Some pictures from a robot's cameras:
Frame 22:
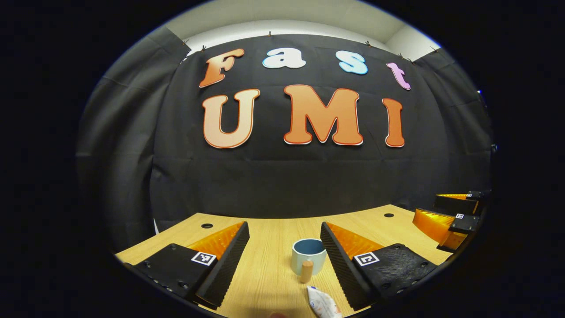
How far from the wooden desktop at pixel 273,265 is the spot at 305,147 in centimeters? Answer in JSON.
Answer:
{"estimate_cm": 56.6}
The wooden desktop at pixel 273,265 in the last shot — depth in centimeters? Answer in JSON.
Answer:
{"estimate_cm": 31.4}
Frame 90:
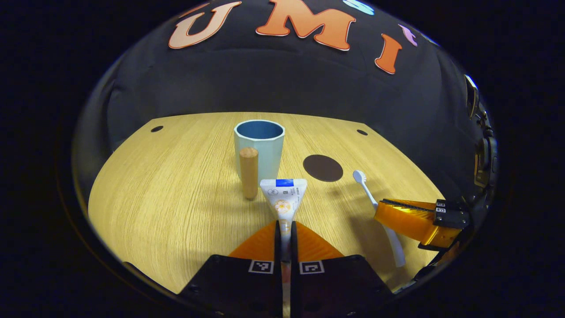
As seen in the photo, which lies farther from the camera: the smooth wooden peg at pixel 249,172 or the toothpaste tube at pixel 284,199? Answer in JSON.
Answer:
{"estimate": "smooth wooden peg"}
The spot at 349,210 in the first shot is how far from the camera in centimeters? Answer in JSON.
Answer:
{"estimate_cm": 66.1}
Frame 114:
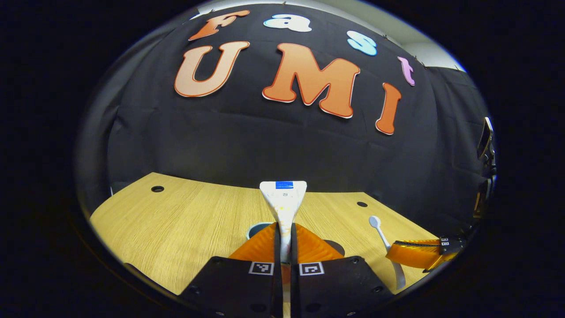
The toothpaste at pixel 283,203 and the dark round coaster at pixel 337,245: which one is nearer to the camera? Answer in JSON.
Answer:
{"estimate": "toothpaste"}
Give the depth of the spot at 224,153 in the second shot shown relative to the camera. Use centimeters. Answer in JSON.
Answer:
{"estimate_cm": 33.9}
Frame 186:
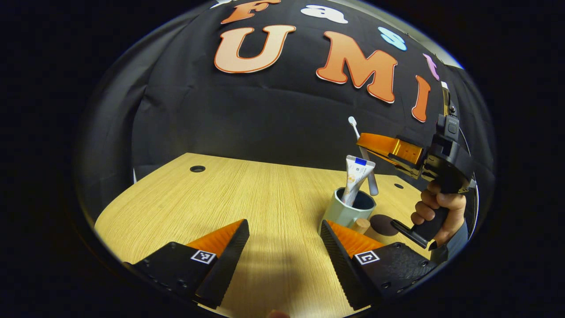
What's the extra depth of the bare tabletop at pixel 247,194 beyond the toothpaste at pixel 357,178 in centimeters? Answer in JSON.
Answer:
{"estimate_cm": 16.0}
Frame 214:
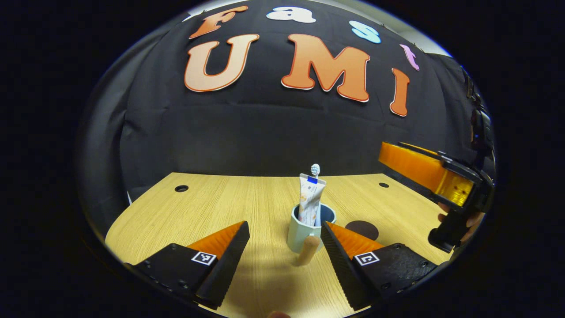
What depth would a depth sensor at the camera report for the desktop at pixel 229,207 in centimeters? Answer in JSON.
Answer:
{"estimate_cm": 39.3}
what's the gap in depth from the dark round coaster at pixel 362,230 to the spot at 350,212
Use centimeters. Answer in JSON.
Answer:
{"estimate_cm": 8.8}
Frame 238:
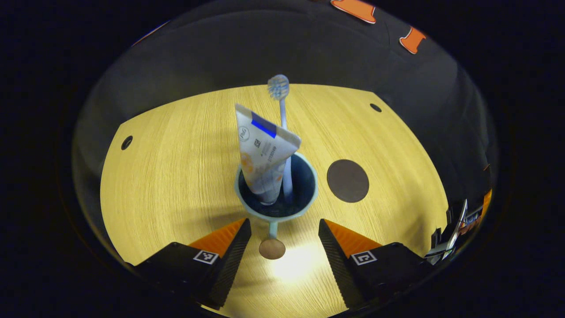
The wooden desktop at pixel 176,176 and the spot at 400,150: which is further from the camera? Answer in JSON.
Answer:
{"estimate": "spot at 400,150"}
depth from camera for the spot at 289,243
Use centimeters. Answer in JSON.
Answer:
{"estimate_cm": 19.0}
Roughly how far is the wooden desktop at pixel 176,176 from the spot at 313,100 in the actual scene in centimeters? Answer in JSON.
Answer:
{"estimate_cm": 44.4}
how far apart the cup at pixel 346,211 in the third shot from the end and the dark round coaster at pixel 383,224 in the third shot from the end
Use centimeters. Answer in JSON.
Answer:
{"estimate_cm": 20.1}
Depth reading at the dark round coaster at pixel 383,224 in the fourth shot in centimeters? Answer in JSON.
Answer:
{"estimate_cm": 26.9}
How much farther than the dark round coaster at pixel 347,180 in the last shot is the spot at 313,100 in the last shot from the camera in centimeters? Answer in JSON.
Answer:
{"estimate_cm": 14.7}
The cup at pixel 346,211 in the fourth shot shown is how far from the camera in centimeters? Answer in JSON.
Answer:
{"estimate_cm": 20.4}
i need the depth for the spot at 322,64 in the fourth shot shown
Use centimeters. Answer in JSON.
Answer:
{"estimate_cm": 42.9}
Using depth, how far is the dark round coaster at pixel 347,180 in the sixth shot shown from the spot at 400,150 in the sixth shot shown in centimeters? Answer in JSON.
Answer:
{"estimate_cm": 28.5}
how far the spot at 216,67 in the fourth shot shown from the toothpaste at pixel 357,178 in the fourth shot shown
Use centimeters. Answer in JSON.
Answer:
{"estimate_cm": 66.3}
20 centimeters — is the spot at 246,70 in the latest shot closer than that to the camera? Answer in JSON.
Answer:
{"estimate": false}
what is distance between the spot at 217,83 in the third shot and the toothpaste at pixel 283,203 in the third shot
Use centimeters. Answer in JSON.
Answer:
{"estimate_cm": 57.7}
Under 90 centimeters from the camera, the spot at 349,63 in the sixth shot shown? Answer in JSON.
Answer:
{"estimate": true}
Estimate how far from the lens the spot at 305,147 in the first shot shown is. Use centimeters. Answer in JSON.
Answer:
{"estimate_cm": 66.1}
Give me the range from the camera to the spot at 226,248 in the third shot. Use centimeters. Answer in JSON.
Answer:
{"estimate_cm": 25.1}
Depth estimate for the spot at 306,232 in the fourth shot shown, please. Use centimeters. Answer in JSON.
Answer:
{"estimate_cm": 25.8}
